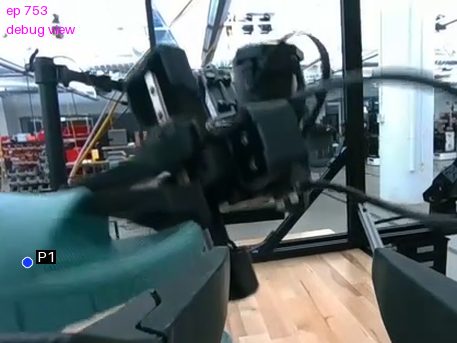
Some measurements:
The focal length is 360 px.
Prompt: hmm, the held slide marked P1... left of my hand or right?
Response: left

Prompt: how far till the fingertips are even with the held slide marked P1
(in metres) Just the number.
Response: 0.026

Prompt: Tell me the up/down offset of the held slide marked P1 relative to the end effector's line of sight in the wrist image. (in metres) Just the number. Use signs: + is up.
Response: -0.016

